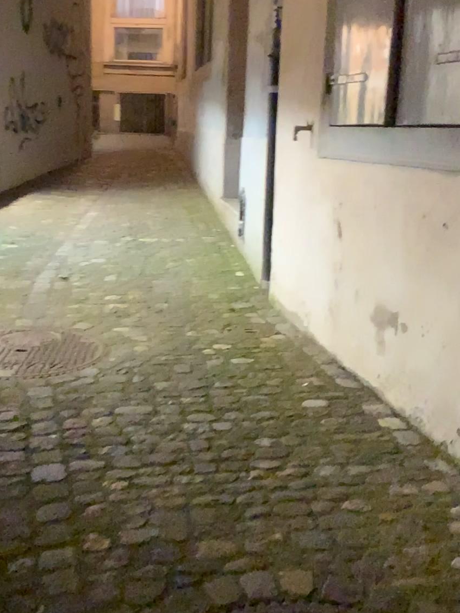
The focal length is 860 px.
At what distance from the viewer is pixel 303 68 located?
3.94 meters

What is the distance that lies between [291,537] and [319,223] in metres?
1.83

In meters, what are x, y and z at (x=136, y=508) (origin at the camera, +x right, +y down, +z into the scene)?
(-0.26, 0.55, 2.36)

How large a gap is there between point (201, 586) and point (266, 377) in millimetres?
1398

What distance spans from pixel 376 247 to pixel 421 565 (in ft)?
4.51

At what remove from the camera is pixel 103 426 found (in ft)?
9.41

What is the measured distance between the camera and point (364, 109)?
127 inches

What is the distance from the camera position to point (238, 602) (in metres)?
1.98

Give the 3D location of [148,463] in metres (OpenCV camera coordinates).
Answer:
(-0.25, 0.48, 2.62)

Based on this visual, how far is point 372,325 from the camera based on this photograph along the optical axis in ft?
10.7

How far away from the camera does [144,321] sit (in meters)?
4.03

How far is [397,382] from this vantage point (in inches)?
121

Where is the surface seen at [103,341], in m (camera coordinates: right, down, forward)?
(-0.54, 0.15, 3.72)

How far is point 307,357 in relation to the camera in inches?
143

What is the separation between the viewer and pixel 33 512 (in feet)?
7.66
